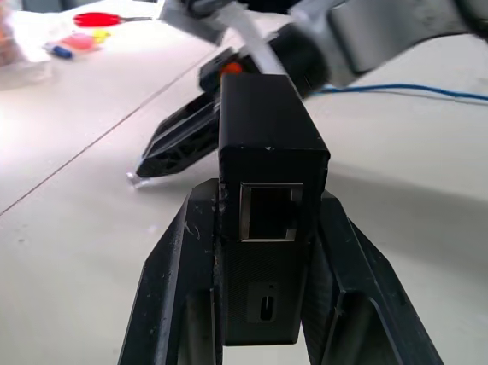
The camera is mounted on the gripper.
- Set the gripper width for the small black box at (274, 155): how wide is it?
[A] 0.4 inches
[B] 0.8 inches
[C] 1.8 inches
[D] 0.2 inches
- [B] 0.8 inches
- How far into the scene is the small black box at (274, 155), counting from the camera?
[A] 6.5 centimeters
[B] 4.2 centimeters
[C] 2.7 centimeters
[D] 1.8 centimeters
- [A] 6.5 centimeters
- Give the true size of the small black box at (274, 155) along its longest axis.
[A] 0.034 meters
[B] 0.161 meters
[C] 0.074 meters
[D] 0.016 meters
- [C] 0.074 meters
